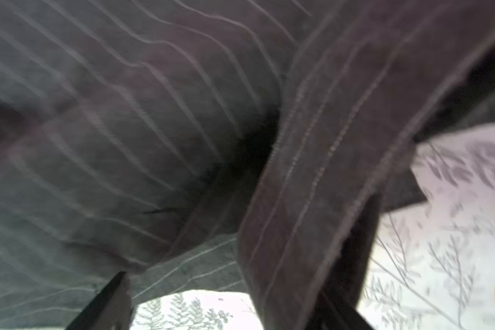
Per the wrist feed, pointing the jaws at the cloth at <90, 68> needs a move up.
Along where the gripper points, the separation between its tips and the cloth at <90, 68> is 5.8 cm.
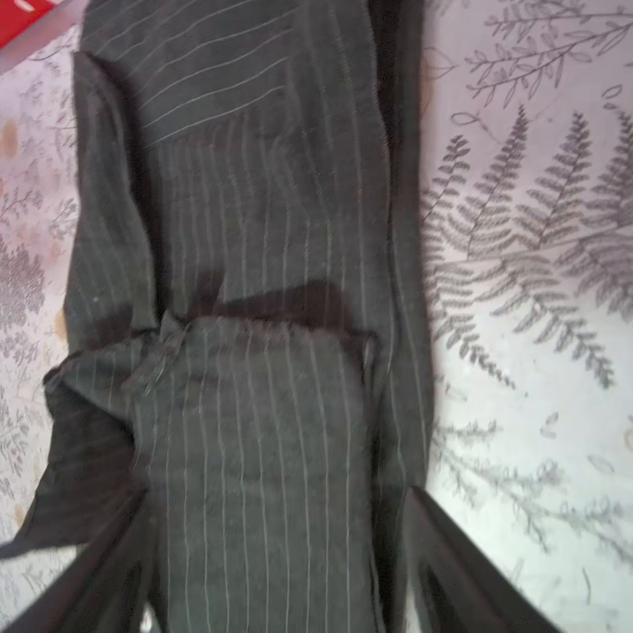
Along where the gripper points, the separation between its tips and the cloth at <240, 387> is 8.5 cm.
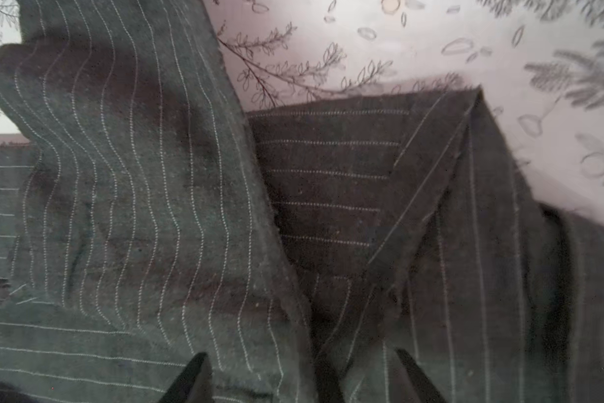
Along where the gripper points, the separation between its tips and the cloth at <347, 232> is 4.8 cm.
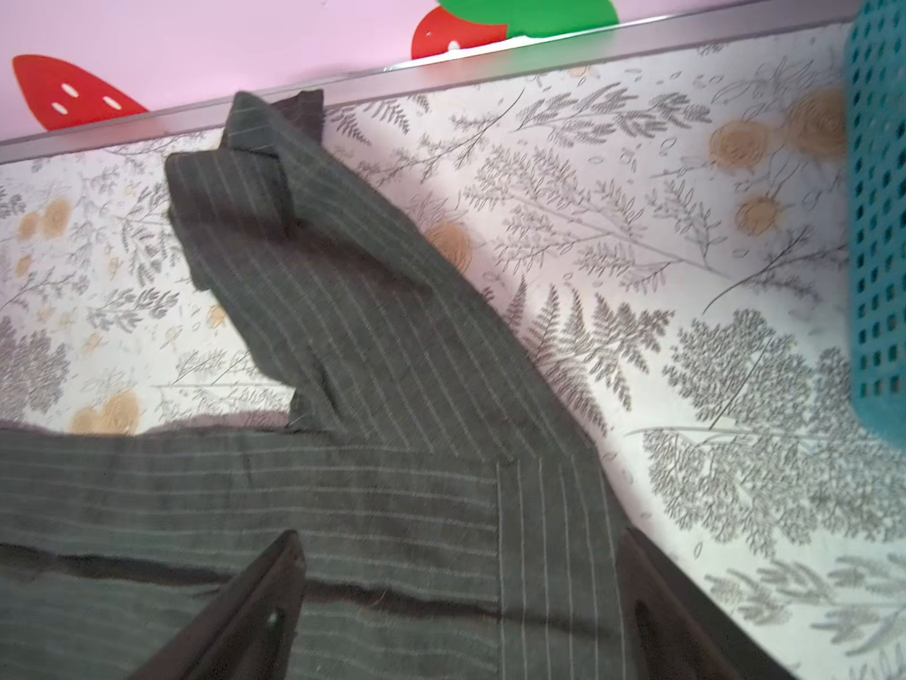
Along where the gripper points, the separation between its tips and the striped cloth at <429, 472> is 10.9 cm.
